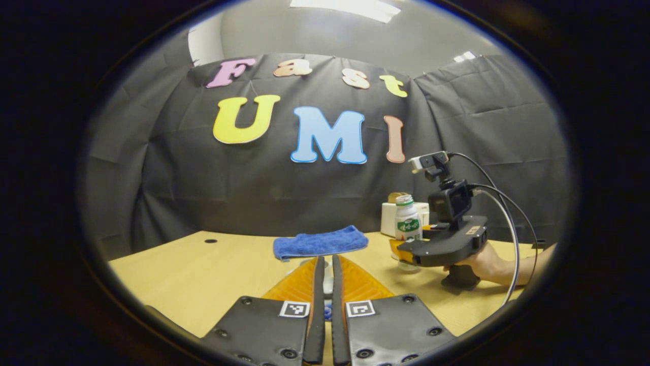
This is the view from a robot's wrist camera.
### Is the surface at (394, 90) further away from the camera than the surface at (335, 249)? Answer yes or no.
Yes

### what depth is the surface at (316, 234) at
Reply in plain English.
The camera is 66 centimeters from the surface at (316, 234).

### depth from camera for the surface at (241, 74)
Reply in plain English.
I'd estimate 67 centimeters.

### How far is the surface at (220, 131) from me, looking through this camera? Reply in plain English.
Depth: 62 centimeters.

### Less than 90 centimeters from the camera: is that where the surface at (219, 188) is? Answer yes or no.
Yes

### How far does the camera sit from the surface at (269, 228)? Reply in plain English.
Looks like 70 centimeters.

